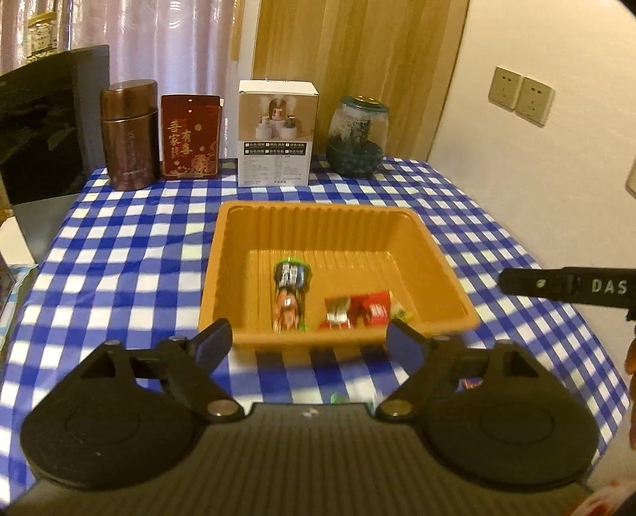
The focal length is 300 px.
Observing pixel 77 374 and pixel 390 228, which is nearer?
pixel 77 374

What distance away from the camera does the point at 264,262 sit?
1.284 feet

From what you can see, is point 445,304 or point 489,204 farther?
point 489,204

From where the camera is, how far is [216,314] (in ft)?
0.805

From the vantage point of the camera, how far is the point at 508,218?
551 mm

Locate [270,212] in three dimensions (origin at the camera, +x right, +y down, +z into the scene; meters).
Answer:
(-0.053, -0.050, 0.384)

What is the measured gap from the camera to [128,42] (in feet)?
2.983

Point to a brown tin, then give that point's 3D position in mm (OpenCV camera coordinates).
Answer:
(128, 133), at (-311, -202, 410)

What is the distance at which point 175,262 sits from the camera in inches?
14.17

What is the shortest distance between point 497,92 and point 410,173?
309 millimetres

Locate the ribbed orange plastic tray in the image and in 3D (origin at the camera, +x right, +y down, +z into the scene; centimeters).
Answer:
(318,233), at (1.1, -2.4, 40.8)

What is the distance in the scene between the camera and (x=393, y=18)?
0.493 metres

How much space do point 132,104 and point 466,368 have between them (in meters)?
0.547

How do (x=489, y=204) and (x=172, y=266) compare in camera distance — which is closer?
(x=172, y=266)

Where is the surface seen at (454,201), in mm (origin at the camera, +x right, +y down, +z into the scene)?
(333, -114, 620)

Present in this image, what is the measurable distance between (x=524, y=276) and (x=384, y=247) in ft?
0.908

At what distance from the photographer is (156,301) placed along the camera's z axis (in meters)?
0.307

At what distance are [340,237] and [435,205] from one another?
29.5 cm

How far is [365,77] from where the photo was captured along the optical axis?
1.913 feet

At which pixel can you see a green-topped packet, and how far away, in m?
(290, 295), 0.316 m
